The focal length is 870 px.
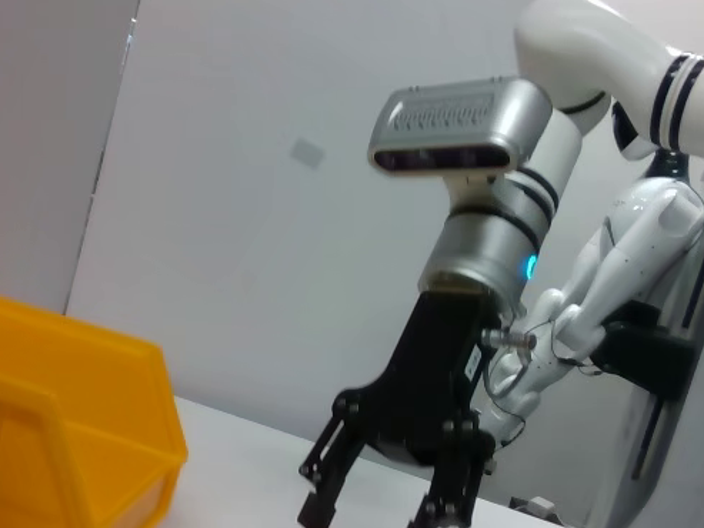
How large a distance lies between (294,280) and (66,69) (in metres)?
0.285

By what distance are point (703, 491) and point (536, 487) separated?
2.403ft

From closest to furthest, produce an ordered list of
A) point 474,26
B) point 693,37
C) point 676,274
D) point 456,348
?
point 456,348 < point 474,26 < point 676,274 < point 693,37

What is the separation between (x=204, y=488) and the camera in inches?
25.11

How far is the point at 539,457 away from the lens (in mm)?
2654

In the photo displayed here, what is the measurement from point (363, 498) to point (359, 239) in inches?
10.09

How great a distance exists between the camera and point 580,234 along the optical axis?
2.638 meters

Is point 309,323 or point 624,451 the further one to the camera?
point 624,451

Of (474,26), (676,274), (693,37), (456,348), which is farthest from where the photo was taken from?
(693,37)

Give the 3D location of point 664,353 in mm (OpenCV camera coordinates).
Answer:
(706, 203, 2015)

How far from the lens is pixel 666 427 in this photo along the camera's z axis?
2039 millimetres

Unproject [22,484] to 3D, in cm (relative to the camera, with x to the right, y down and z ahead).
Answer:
(-15.2, 10.2, 39.5)

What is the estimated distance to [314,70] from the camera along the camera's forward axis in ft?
2.740

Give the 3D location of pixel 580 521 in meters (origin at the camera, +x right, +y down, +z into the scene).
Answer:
(0.691, 0.784, 2.675)

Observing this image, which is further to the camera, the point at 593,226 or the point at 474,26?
the point at 593,226

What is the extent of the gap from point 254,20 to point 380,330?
12.66 inches

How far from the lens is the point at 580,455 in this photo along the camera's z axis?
264.3cm

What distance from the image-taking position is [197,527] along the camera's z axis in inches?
22.54

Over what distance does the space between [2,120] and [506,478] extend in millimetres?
2262

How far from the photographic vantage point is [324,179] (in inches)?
33.24

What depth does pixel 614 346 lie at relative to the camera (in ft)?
6.661

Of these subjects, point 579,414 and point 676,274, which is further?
point 579,414

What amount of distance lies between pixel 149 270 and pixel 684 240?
143.9 centimetres
